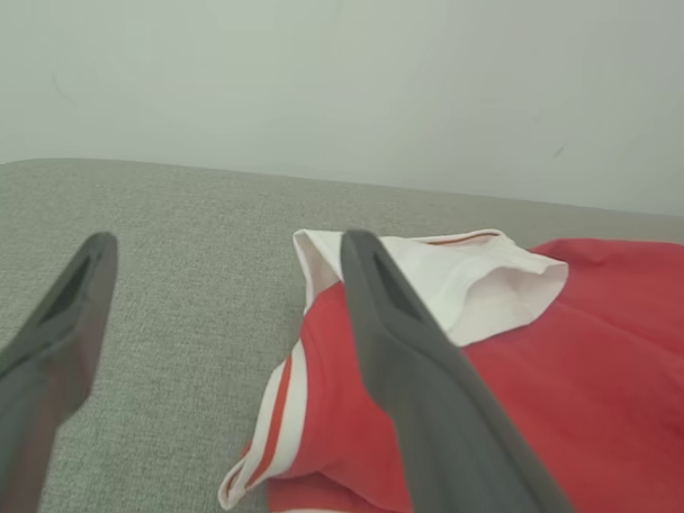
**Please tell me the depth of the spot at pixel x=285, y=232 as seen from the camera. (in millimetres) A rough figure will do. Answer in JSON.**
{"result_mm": 389}

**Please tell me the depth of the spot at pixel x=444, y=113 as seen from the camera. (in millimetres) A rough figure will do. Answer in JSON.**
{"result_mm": 649}

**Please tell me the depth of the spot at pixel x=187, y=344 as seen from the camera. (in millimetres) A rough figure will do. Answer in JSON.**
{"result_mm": 279}

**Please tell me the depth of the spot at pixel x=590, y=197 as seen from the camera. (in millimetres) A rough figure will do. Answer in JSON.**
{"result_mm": 708}

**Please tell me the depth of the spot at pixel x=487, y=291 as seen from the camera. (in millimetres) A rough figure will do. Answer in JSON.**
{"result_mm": 284}

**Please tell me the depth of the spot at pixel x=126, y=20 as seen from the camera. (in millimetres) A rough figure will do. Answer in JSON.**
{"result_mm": 572}

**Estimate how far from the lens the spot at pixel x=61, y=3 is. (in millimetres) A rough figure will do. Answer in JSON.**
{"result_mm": 556}

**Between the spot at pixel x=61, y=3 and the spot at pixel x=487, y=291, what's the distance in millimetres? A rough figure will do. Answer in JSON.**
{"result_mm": 558}

